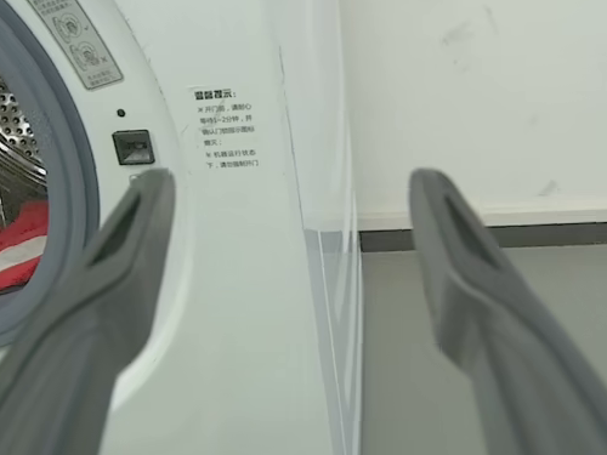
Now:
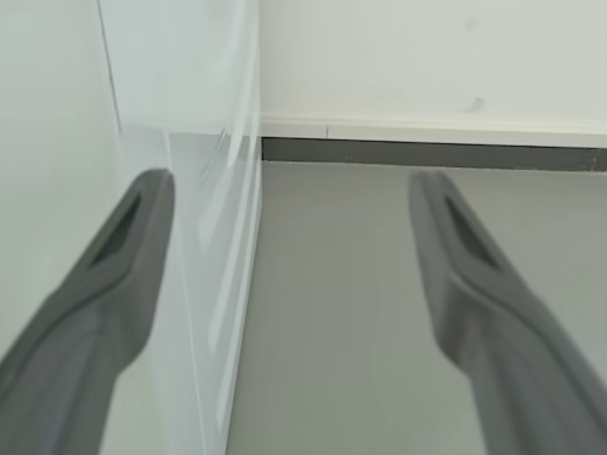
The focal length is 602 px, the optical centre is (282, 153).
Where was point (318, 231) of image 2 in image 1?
[417, 311]
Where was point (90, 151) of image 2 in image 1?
[287, 249]
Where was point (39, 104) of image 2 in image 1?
[259, 224]
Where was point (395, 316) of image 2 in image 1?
hidden
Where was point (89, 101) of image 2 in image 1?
[289, 220]
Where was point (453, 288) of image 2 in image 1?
on the gripper
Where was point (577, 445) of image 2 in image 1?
on the gripper
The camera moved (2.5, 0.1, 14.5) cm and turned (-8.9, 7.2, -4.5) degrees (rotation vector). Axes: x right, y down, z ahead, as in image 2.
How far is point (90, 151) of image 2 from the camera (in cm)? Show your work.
Match in image 1: (287, 249)
Lens distortion: small
With the camera's turn undone = (287, 249) rotated by (8.9, -7.2, 4.5) degrees = (207, 152)
Disparity in x = 207 − 90 = 117 px
Pixels from centre = 207 − 282 = -75 px
Depth = (focal length × move right − pixels from centre × move ahead) / disparity = (602 × 2.5 − (-75) × 14.5) / 117 = (1505 − (-1087.5)) / 117 = 2592.5 / 117 = 22.2 cm
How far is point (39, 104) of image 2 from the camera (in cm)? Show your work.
Match in image 1: (259, 224)
Lens distortion: small
With the camera's turn undone = (259, 224) rotated by (8.9, -7.2, 4.5) degrees = (181, 125)
Disparity in x = 181 − 39 = 142 px
Pixels from centre = 181 − 282 = -101 px
Depth = (focal length × move right − pixels from centre × move ahead) / disparity = (602 × 2.5 − (-101) × 14.5) / 142 = (1505 − (-1464.5)) / 142 = 2969.5 / 142 = 20.9 cm
